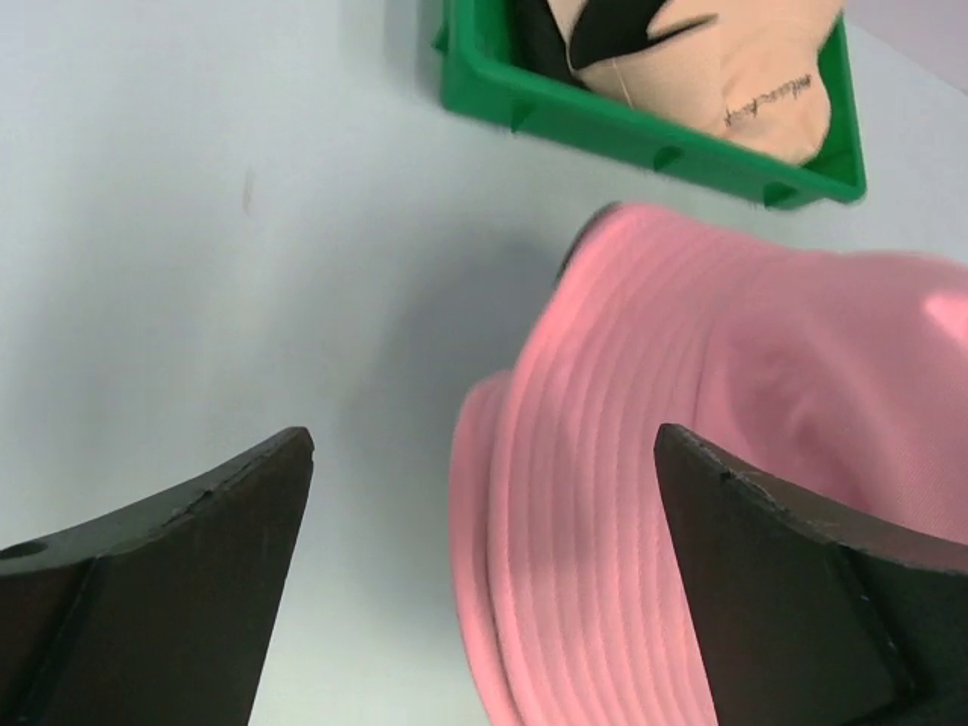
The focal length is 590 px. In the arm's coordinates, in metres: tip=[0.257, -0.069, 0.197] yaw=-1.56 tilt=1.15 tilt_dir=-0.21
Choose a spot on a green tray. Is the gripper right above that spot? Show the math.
Green tray: pixel (636, 139)
Where the gripper would land: (328, 463)
Gap right in the image ≈ 0.191 m
Gap up in the image ≈ 0.224 m
Image right, in the arm's axes = (cos(yaw), sin(yaw)) = (cos(-1.56), sin(-1.56)) = (0.011, -1.000)
Image up, in the arm's axes = (-sin(yaw), cos(yaw)) = (1.000, 0.011)
Move = gap right × image right + gap up × image up = 0.191 × (0.011, -1.000) + 0.224 × (1.000, 0.011) = (0.226, -0.189) m
Goal = tip + move = (0.257, -0.069) + (0.226, -0.189) = (0.483, -0.258) m
Distance to move = √(0.226² + (-0.189)²) = 0.295 m
Lined up (within 0.02 m)? 0.295 ≥ 0.02, so no
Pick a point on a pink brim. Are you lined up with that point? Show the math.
Pink brim: pixel (605, 501)
Where the gripper would land: (328, 463)
Gap right in the image ≈ 0.059 m
Gap up in the image ≈ -0.019 m
Image right, in the arm's axes = (cos(yaw), sin(yaw)) = (cos(-1.56), sin(-1.56)) = (0.011, -1.000)
Image up, in the arm's axes = (-sin(yaw), cos(yaw)) = (1.000, 0.011)
Move = gap right × image right + gap up × image up = 0.059 × (0.011, -1.000) + (-0.019) × (1.000, 0.011) = (-0.018, -0.059) m
Goal = tip + move = (0.257, -0.069) + (-0.018, -0.059) = (0.239, -0.128) m
Distance to move = √((-0.018)² + (-0.059)²) = 0.062 m
Lined up (within 0.02 m)? 0.062 ≥ 0.02, so no
